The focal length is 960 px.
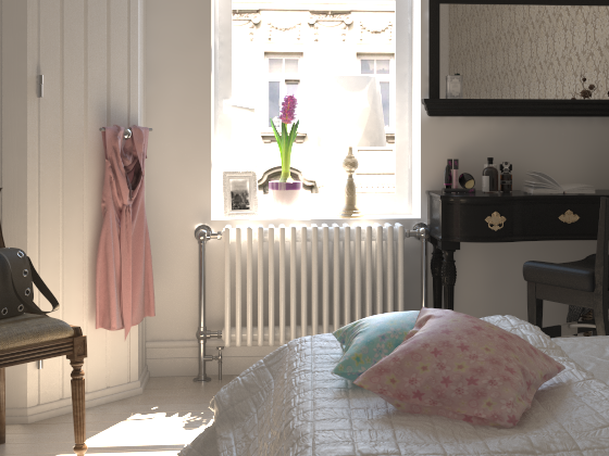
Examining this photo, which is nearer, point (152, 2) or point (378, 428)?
point (378, 428)

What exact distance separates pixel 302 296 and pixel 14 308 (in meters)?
1.38

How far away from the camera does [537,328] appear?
268 cm

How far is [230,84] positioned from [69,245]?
118 centimetres

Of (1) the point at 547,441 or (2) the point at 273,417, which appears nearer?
(1) the point at 547,441

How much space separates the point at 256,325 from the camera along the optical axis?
174 inches

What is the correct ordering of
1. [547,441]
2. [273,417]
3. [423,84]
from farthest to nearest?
[423,84], [273,417], [547,441]

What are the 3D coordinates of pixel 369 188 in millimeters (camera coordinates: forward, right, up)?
(4626, 313, 193)

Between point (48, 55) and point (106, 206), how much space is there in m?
0.63

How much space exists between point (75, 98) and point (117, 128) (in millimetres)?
205

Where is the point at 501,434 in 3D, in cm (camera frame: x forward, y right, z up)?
(186, 38, -39)

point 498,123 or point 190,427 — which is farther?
point 498,123

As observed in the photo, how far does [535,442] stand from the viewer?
179 cm

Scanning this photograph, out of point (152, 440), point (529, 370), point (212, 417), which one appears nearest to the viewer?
point (529, 370)

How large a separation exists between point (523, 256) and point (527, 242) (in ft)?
0.22

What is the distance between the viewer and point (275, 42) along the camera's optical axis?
4533 millimetres

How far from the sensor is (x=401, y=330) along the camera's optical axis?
7.55ft

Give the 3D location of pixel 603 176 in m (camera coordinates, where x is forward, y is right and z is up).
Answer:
(4.42, 1.39, 0.24)

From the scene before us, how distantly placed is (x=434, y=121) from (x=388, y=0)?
660mm

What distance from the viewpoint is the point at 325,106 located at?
14.2 feet

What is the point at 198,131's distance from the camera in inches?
170

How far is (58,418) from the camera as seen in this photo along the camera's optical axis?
12.4ft

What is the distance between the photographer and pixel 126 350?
4.06 metres
